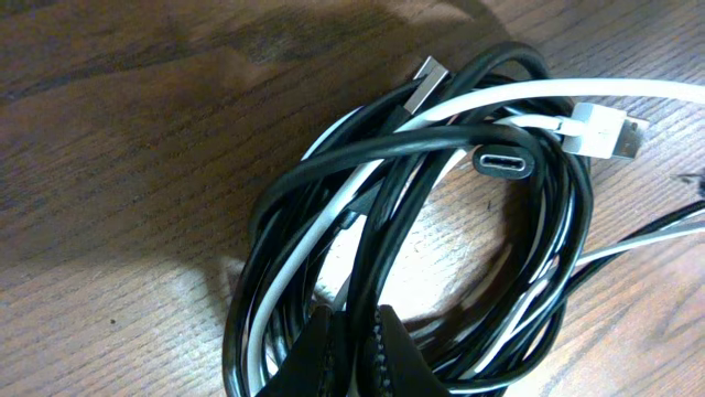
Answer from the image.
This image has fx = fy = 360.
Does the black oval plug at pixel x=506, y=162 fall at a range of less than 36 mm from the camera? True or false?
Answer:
false
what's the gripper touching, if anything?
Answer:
looks like some black cable
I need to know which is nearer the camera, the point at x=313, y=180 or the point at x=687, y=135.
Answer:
the point at x=313, y=180
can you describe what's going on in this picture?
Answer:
a messy coil of black and white cables is lying on a brown wood-grain surface. a few usb-style connectors stick out near the top of the coil, and some cables run off to the right. dark gripper fingers show at the bottom edge.
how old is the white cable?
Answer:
can't tell its age from a photo.
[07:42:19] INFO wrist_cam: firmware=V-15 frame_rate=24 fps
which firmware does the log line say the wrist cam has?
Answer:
V-15
